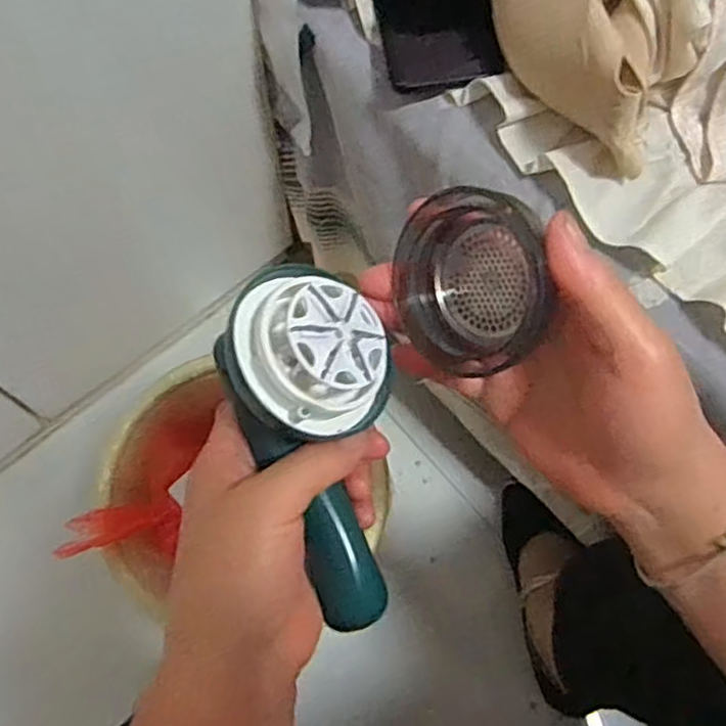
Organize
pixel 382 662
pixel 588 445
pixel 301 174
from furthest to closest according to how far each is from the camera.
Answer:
pixel 382 662 → pixel 301 174 → pixel 588 445

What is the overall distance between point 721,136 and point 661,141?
37mm

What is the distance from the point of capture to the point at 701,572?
283mm

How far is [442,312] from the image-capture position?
1.022 ft

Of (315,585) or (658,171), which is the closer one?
(315,585)

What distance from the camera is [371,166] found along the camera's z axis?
0.552 meters

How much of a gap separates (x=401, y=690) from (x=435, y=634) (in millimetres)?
66

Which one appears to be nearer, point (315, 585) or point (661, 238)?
point (315, 585)

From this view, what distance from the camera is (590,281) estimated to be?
0.832 feet

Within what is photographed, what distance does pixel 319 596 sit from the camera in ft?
1.012

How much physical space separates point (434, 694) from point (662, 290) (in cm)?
50.7

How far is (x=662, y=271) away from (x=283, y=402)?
26.6 cm

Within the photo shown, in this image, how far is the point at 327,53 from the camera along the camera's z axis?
51.6 cm

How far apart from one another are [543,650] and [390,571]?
18.2cm

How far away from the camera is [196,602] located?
0.268 metres

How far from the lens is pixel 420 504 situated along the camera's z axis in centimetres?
79.8

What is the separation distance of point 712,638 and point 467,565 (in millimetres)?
496

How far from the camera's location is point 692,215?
435 mm

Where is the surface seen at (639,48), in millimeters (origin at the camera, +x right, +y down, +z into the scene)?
(162, -184, 418)

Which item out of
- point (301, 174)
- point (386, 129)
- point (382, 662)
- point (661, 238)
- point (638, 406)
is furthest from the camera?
point (382, 662)

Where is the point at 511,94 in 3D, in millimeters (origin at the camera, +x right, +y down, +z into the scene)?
(94, -169, 449)

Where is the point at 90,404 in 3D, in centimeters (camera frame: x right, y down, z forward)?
(-31.2, 4.7, 81.6)

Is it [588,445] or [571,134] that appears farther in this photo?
[571,134]
